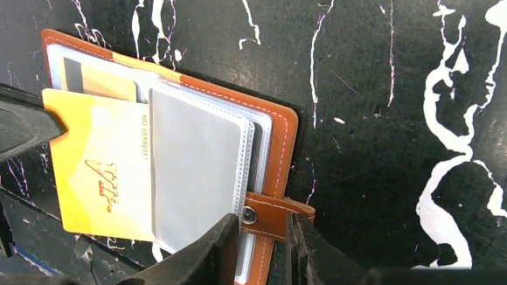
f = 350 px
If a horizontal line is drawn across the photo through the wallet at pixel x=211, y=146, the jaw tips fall below it.
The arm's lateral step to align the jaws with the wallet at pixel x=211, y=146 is 0.8 inches left.
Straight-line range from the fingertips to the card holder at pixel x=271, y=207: 0.3 inches.
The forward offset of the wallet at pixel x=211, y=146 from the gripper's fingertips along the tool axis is 0.9 inches.
